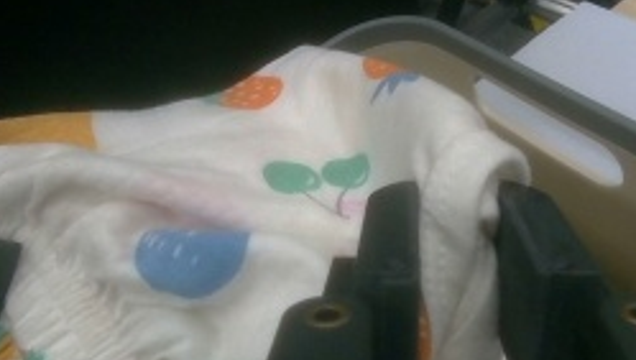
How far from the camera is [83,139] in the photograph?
168mm

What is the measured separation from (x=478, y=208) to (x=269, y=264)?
41mm

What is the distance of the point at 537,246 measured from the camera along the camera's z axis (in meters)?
0.073

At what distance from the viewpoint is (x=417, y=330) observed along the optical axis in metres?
0.070

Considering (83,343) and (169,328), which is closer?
(169,328)

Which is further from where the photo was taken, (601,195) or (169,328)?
(601,195)

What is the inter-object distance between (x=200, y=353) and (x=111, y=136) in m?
0.091

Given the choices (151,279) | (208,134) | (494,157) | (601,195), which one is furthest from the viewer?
(601,195)

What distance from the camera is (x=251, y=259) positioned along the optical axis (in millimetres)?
107

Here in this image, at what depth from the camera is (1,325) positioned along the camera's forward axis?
0.145 metres

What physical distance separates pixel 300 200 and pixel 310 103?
4.6 centimetres

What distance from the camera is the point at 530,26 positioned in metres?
1.398

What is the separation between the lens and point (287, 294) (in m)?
0.099

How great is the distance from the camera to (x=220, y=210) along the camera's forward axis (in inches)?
4.85

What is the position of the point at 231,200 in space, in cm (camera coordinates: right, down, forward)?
(-1.8, 0.4, 12.5)

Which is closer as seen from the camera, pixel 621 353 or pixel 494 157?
pixel 621 353

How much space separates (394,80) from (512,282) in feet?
0.237

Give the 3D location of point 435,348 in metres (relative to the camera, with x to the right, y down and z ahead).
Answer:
(0.017, 0.025, 0.079)

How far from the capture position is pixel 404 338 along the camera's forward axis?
69 millimetres

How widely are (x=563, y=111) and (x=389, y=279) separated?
0.518ft

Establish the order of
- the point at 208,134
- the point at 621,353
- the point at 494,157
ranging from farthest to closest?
the point at 208,134 > the point at 494,157 > the point at 621,353

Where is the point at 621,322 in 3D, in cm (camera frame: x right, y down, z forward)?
(3.6, 1.7, 6.1)

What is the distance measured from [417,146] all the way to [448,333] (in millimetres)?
41
